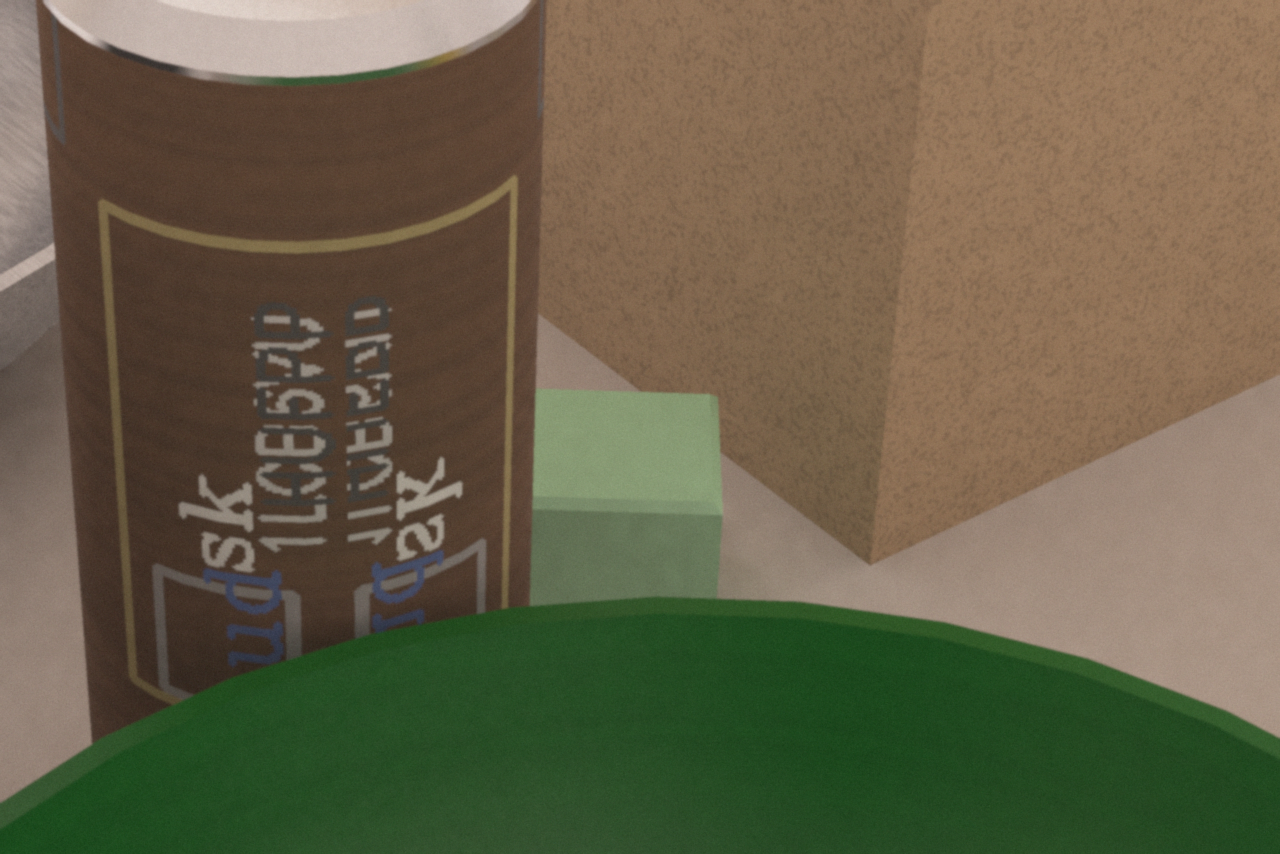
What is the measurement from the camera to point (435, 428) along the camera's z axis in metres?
0.337

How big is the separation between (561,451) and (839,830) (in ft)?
0.313

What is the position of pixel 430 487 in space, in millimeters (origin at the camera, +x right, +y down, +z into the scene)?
(-23, 7, 341)

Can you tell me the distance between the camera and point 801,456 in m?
0.466

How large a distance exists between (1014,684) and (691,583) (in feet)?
0.305

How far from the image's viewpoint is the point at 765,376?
0.467 metres

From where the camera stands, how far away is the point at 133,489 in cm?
34.2

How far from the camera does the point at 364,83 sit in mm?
309

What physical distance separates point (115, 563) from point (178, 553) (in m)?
0.012

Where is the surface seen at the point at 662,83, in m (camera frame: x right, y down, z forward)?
(0.003, -0.050, 0.463)

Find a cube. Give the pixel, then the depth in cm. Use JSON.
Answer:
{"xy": [625, 496], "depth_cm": 42.5}

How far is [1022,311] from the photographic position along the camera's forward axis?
454mm

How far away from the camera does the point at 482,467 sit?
13.64 inches

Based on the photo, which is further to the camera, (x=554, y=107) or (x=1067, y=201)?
(x=554, y=107)

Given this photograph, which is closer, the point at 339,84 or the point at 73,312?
the point at 339,84

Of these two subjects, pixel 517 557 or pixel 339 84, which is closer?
pixel 339 84

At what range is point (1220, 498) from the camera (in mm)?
479

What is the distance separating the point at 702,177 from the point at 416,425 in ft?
0.446
